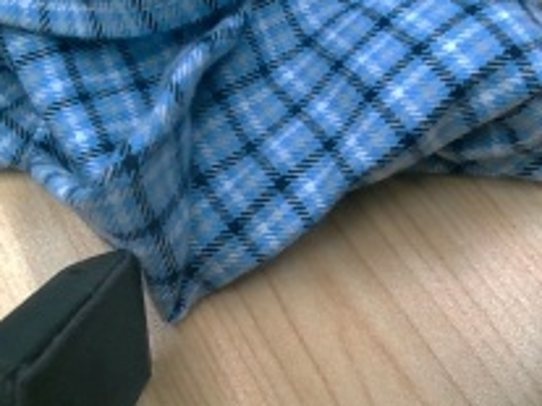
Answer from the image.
Operator: Pick the nearer of the surface at (82,375) and the surface at (37,64). Format: JSON
Robot: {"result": "surface at (82,375)"}
Operator: depth from camera for the surface at (142,386)
Give it in cm. Round it. Format: JSON
Robot: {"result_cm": 9}
Operator: In three-dimensional space, how far apart are the surface at (527,223) and the surface at (415,6), in cm? Round it. Format: JSON
Robot: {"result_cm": 5}
Operator: The surface at (527,223) is less than 24 cm from camera, true? Format: JSON
Robot: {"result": true}
Operator: Compute the depth of the surface at (415,6) in camera coordinates. Give it in cm. Round it. Format: JSON
Robot: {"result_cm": 10}
Operator: is the surface at (226,331) further away than 25 cm from cam
Format: JSON
Robot: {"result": false}
